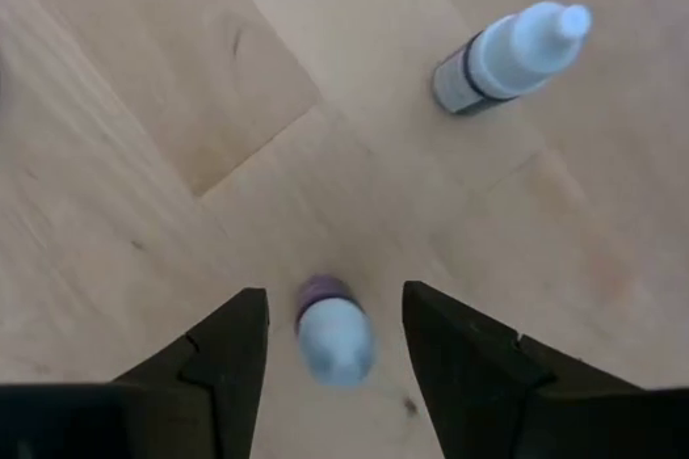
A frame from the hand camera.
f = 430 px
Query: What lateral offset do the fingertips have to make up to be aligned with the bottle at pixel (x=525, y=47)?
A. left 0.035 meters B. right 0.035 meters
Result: B
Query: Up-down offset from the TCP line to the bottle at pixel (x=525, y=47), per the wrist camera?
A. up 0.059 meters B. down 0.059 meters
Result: A
